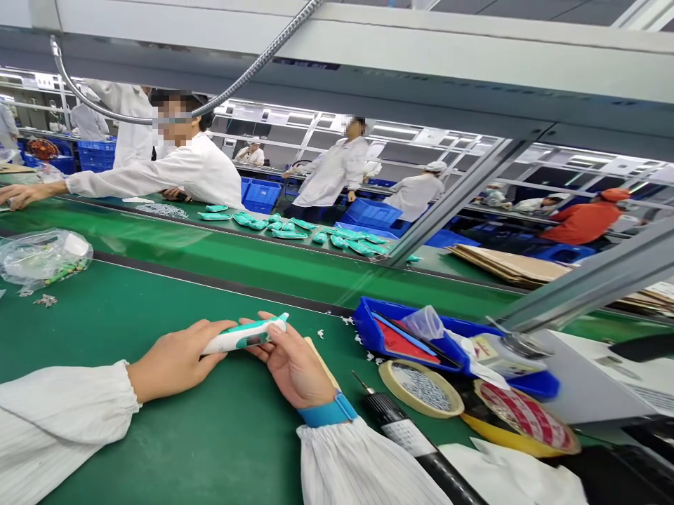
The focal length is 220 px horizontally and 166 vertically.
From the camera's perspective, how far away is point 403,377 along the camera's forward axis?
424 mm

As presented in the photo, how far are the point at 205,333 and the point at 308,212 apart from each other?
252.3cm

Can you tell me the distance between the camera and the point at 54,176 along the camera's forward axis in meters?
0.443

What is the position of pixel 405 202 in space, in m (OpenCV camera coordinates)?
(0.809, -0.895, 3.925)

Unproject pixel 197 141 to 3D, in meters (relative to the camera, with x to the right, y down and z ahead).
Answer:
(-0.478, -0.592, 0.743)

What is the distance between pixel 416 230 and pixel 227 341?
703 mm

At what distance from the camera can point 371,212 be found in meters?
3.540

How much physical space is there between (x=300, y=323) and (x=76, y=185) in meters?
0.766

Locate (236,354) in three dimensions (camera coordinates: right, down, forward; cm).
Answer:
(-11.6, 18.2, 27.7)

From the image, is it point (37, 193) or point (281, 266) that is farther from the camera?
point (281, 266)

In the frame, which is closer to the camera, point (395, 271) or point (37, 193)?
point (37, 193)

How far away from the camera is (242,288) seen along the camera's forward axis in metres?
0.423

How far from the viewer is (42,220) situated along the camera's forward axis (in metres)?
0.330

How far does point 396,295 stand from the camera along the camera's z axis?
2.929ft

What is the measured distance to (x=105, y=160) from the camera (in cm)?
181.2

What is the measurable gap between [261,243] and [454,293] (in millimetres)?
614

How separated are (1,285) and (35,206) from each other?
1.603 feet

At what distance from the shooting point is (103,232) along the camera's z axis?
0.522 meters

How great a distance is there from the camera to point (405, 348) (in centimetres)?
42.3

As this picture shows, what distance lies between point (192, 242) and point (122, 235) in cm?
34.7
